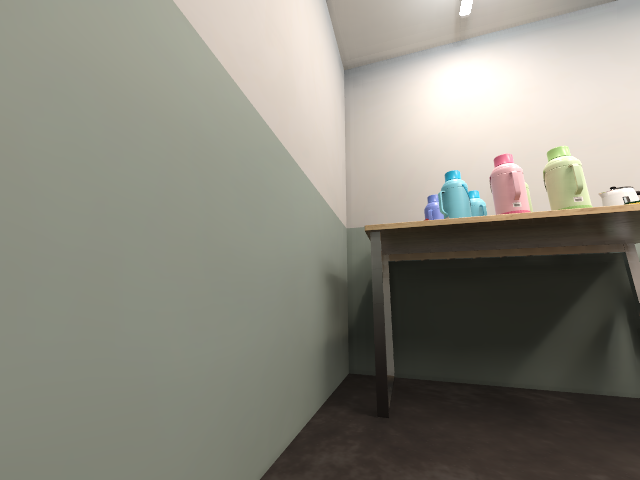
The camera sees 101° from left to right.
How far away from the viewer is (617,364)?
4.957 ft

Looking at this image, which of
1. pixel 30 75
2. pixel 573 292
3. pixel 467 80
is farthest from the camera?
pixel 467 80

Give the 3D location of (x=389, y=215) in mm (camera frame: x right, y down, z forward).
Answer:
(554, -195, 2107)

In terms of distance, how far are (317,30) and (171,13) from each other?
1.463 m

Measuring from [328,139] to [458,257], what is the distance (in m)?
1.196

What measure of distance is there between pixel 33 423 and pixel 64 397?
0.108ft

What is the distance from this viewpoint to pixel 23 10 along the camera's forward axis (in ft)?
1.067

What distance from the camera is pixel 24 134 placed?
0.319 metres

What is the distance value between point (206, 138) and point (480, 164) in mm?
2034

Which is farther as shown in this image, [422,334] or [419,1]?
[419,1]

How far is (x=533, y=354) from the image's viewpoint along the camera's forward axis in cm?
163.5

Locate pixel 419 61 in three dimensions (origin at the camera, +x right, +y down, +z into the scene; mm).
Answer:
(883, -1583, 2346)

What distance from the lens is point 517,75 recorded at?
205.9 cm

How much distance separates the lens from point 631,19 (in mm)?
1907

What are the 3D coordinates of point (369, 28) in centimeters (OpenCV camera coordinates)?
(40.8, -174.4, 218.1)

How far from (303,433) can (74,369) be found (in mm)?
920

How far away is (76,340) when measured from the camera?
1.167 feet

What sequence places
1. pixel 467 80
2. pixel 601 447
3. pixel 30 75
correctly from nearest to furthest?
pixel 30 75
pixel 601 447
pixel 467 80

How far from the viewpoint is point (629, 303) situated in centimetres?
155.6

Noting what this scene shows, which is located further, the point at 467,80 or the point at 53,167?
the point at 467,80

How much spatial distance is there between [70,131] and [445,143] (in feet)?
7.494

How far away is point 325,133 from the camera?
67.66 inches

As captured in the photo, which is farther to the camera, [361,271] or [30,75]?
[361,271]
